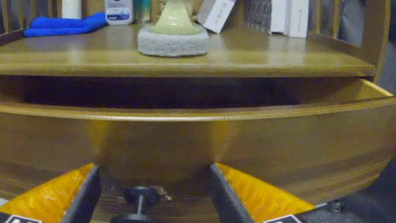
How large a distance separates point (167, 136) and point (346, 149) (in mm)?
149

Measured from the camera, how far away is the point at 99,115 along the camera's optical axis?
4.88 inches

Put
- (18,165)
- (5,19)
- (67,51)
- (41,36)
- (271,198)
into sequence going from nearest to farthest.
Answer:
(271,198)
(18,165)
(67,51)
(5,19)
(41,36)

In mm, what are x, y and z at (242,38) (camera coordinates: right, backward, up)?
(69, -333, 123)

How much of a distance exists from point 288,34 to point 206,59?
24.2 cm

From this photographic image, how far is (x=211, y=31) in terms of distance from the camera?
0.38 m

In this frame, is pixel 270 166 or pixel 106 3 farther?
pixel 106 3

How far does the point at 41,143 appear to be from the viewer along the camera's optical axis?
0.13 m

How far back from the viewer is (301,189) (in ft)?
0.60

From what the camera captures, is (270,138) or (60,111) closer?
(60,111)

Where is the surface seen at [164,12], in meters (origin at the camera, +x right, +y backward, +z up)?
(-0.032, -0.217, 0.114)

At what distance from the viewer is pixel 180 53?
212 millimetres

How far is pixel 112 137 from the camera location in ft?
0.43

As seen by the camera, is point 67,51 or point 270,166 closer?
point 270,166

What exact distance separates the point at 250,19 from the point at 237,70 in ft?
1.08

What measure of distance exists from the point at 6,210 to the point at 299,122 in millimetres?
171

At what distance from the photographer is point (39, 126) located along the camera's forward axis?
0.12 m

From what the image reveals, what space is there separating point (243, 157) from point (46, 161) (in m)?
0.13

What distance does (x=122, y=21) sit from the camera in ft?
1.48

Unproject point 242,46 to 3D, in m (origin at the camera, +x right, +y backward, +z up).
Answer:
(0.057, -0.278, 0.090)

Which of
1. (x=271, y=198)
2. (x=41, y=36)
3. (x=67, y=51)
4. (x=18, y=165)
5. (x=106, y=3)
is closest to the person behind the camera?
(x=271, y=198)

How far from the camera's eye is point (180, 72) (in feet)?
0.65
